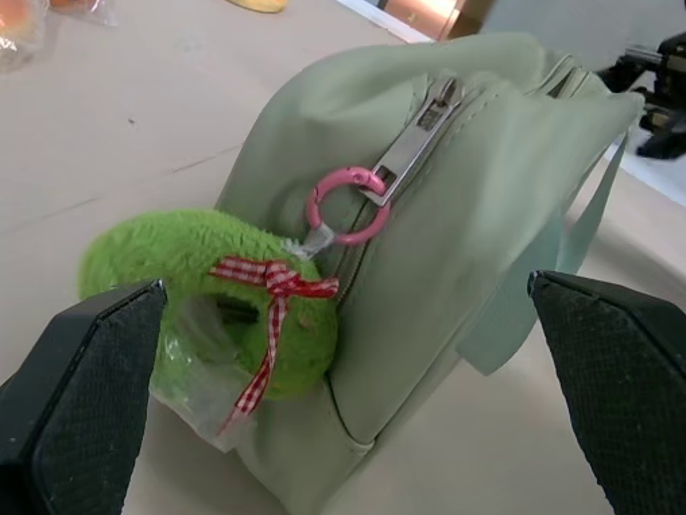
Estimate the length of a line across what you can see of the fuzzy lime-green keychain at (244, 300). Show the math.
Actual span ≈ 7.1 cm
Edge pixels: (111, 229), (334, 349)
Apparent span = √((334 - 111)² + (349 - 229)²) = 253 px
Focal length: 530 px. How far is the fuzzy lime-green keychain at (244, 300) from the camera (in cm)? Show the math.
Depth = focal length × actual span / apparent span = 530 × 7.1 / 253 = 14.9 cm
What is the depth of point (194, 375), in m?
0.149
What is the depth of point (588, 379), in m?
0.084
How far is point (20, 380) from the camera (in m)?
0.065
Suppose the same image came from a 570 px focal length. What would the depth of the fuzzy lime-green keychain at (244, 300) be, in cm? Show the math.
Depth = focal length × actual span / apparent span = 570 × 7.1 / 253 = 16.0 cm
